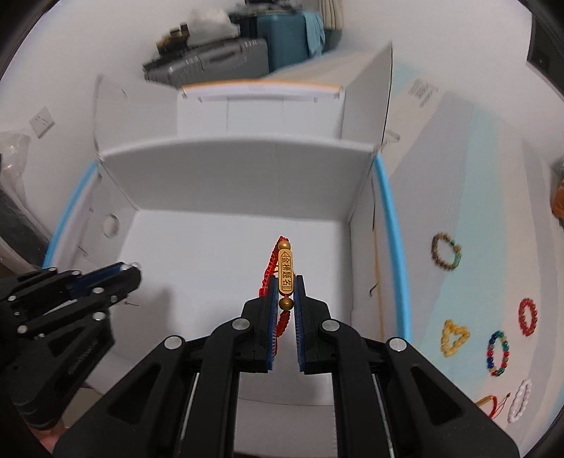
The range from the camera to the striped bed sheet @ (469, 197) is 0.323 m.
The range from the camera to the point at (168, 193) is 0.255 m.
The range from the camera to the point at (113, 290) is 0.104 m.
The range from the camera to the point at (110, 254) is 0.233 m.
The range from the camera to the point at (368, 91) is 0.209 m.
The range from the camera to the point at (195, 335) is 0.203 m.
